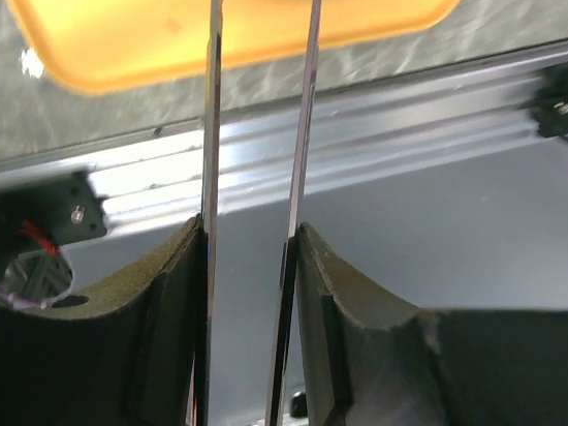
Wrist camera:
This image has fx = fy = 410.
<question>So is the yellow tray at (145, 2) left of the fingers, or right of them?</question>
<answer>I'm going with left.</answer>
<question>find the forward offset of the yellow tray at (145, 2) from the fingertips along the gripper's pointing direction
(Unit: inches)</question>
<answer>The yellow tray at (145, 2): 7.3in.</answer>
